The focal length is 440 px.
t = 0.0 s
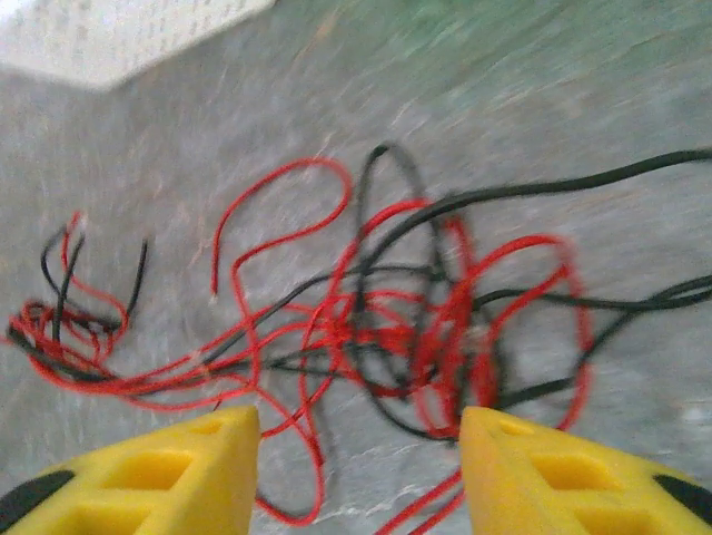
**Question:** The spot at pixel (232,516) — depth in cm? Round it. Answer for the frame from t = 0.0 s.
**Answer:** Somewhere near 8 cm.

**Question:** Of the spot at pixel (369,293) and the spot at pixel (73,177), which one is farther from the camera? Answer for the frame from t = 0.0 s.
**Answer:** The spot at pixel (73,177), by depth.

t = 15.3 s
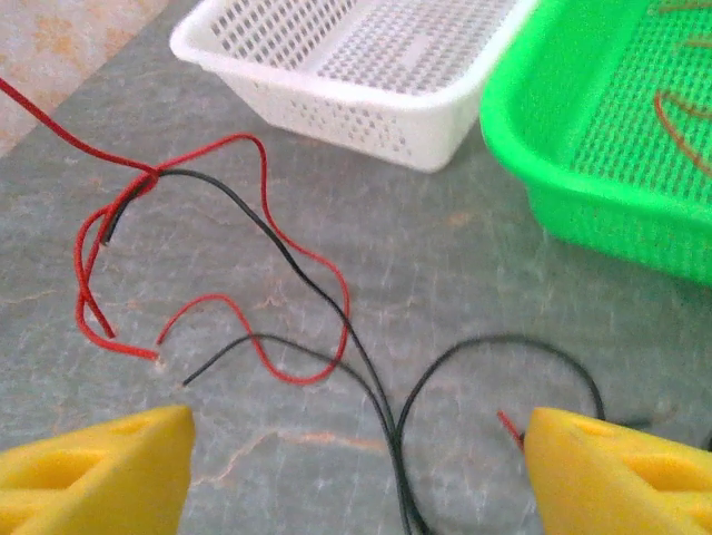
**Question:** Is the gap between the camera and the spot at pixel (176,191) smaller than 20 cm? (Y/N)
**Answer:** N

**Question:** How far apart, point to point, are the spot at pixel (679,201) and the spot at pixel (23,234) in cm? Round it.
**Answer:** Approximately 54 cm.

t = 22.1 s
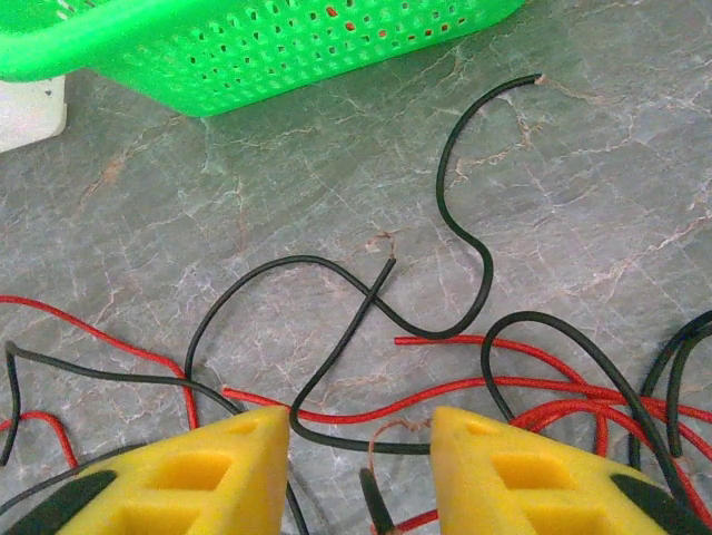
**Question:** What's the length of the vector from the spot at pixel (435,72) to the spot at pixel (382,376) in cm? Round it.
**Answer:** Roughly 14 cm in a straight line.

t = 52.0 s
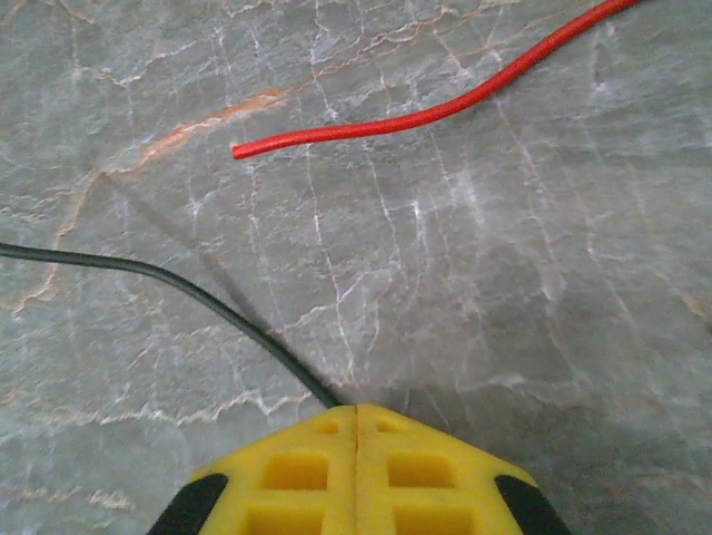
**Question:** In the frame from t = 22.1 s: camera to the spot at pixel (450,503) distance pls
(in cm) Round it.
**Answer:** That's 8 cm.

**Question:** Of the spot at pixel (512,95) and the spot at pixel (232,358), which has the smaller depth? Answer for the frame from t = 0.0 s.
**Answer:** Going with the spot at pixel (512,95).

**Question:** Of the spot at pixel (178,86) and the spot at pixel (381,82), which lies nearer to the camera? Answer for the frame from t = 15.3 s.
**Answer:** It looks like the spot at pixel (381,82) is nearer.

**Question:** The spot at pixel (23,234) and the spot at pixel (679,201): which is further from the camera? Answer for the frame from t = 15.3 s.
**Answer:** Farther: the spot at pixel (23,234)

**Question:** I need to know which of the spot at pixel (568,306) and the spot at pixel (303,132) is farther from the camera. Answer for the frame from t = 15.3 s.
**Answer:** It's the spot at pixel (303,132).

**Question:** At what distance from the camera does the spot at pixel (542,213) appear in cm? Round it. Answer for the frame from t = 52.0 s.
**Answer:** 10 cm or so.

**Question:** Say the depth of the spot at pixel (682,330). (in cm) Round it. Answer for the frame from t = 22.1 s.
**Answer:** Estimated at 15 cm.

